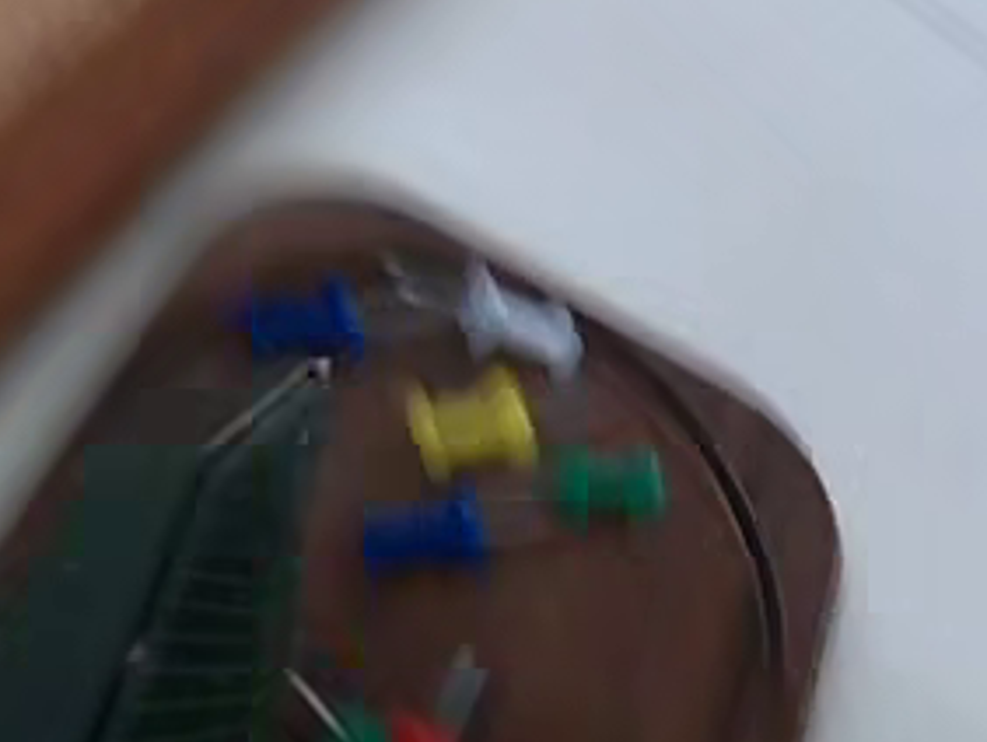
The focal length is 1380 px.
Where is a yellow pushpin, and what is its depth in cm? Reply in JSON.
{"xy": [484, 425], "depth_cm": 17.1}
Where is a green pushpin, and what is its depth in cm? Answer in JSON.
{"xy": [593, 484], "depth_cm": 17.6}
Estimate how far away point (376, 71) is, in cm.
19.7
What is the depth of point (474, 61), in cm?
20.7
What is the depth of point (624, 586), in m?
0.172
